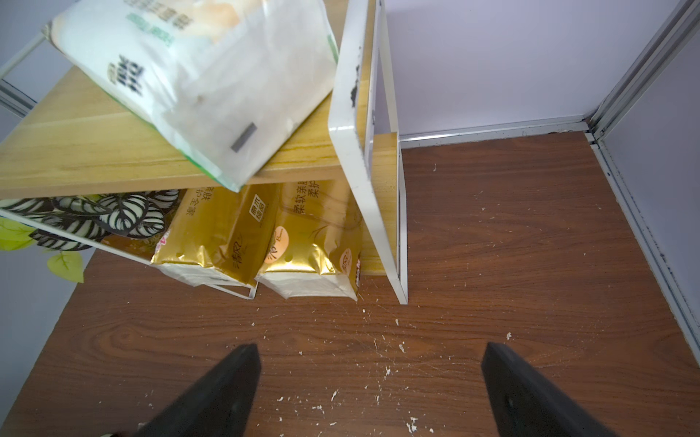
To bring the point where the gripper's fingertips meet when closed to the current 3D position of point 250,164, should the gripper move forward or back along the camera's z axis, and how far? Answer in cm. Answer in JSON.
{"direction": "forward", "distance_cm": 2.0}

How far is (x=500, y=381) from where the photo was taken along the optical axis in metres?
0.072

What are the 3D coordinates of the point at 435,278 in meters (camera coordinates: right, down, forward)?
(0.132, 0.095, 0.426)

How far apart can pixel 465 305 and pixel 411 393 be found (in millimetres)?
149

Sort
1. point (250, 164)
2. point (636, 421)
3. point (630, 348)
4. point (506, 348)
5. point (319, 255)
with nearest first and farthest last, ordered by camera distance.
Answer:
1. point (506, 348)
2. point (250, 164)
3. point (319, 255)
4. point (636, 421)
5. point (630, 348)

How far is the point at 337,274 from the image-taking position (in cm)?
19.9

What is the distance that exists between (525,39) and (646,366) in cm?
47.6

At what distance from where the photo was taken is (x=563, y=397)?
0.189 feet

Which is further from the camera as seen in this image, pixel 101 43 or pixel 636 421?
pixel 636 421

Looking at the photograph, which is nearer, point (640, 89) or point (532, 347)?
point (532, 347)

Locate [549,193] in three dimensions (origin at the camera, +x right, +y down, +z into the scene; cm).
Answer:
(35.2, -4.5, 45.7)

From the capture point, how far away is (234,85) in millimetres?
96

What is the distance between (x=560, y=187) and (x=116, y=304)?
0.926 m

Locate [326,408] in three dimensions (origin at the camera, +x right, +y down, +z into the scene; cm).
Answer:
(-5.0, 26.4, 36.8)

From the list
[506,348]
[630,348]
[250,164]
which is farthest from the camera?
[630,348]

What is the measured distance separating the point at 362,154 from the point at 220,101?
0.060 m

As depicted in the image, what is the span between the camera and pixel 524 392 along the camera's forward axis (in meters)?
0.063

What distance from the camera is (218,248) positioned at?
22.5cm

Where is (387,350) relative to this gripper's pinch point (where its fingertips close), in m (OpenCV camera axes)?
(0.044, 0.143, 0.294)

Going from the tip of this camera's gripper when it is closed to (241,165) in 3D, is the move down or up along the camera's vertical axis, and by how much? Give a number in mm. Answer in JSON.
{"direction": "up", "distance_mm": 74}

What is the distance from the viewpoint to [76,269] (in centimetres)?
33.3

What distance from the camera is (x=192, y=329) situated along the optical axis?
1.529 ft

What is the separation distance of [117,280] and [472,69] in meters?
0.848

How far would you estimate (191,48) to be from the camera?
8.3cm

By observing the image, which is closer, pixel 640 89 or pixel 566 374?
pixel 566 374

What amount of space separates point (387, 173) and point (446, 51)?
0.252 m

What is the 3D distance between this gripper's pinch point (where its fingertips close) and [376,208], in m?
0.079
